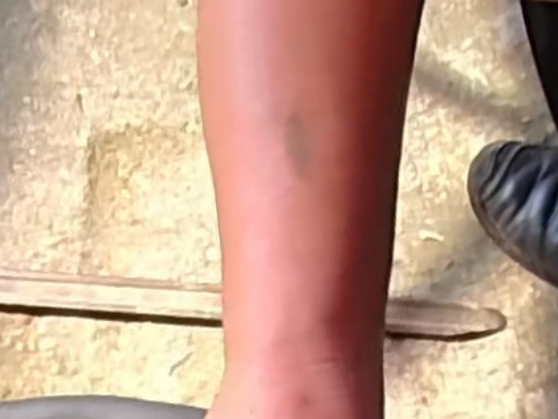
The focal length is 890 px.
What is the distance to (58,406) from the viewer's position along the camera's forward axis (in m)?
0.622

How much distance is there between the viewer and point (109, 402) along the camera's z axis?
62.4 cm

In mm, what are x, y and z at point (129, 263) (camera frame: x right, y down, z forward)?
(-111, 39, 667)

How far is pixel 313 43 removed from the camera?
0.967 ft

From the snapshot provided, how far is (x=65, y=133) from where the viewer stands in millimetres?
693

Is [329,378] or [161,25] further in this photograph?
[161,25]

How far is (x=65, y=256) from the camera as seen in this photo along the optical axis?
0.668m

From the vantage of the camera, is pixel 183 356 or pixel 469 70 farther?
pixel 469 70

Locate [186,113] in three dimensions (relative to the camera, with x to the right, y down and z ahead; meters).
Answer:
(-0.074, -0.076, 0.704)

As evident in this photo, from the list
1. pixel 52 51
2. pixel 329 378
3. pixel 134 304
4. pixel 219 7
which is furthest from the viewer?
pixel 52 51

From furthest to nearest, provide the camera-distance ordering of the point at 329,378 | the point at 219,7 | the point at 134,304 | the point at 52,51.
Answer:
the point at 52,51, the point at 134,304, the point at 219,7, the point at 329,378

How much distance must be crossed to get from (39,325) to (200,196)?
0.152m

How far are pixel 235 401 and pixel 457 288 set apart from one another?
1.434 feet

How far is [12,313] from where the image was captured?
655 millimetres

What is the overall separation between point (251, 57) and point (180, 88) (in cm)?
42.2

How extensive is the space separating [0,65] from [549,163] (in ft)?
1.420

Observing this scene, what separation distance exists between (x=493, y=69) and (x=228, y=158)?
0.478 meters

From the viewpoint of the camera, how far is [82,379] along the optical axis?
64.5 centimetres

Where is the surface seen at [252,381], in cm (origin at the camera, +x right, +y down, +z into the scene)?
(-0.7, 4.7, 25.1)

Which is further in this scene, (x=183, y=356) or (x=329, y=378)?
(x=183, y=356)

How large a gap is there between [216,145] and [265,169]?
19 mm

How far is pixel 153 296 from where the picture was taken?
65.3 cm

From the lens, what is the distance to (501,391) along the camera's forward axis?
64.3 cm
